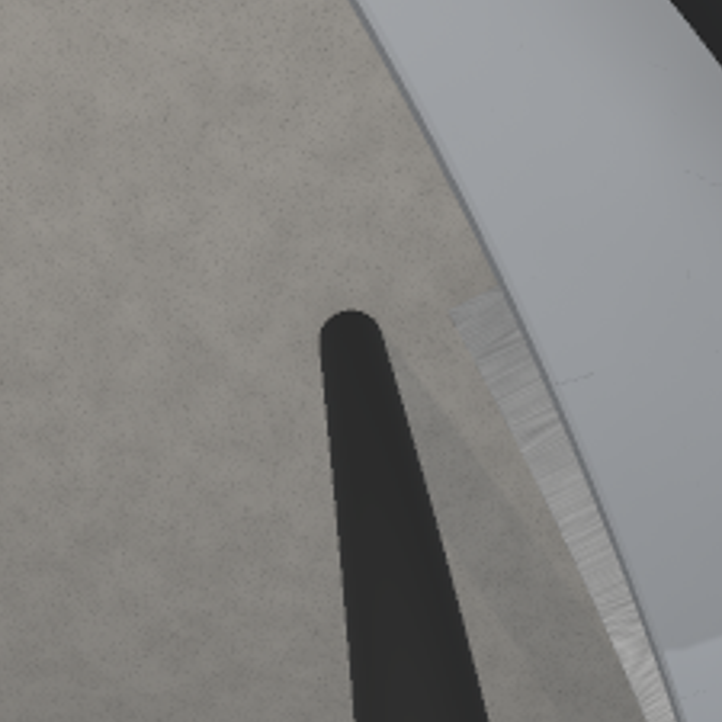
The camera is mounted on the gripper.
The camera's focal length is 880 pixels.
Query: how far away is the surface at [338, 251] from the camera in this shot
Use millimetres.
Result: 1183 millimetres
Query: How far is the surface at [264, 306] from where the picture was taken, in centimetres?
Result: 120.3 centimetres
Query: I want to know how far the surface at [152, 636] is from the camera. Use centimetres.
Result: 139.9 centimetres
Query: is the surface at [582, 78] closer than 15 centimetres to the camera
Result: no
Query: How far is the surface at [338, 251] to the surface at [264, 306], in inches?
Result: 5.0 inches
